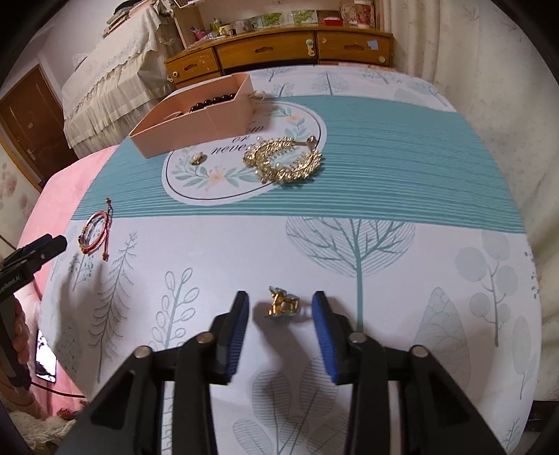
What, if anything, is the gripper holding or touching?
The gripper does not appear to be holding anything; a small gold-coloured object is just beyond its open fingers.
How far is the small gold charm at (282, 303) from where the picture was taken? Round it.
12 cm
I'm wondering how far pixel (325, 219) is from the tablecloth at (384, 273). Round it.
6 cm
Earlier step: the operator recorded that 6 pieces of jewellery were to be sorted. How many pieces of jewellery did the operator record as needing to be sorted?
6 pieces
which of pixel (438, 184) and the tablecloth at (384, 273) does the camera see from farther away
pixel (438, 184)
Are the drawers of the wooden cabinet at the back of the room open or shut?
Shut
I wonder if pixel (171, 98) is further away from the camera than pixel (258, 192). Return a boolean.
true
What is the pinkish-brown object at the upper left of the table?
An open-topped box
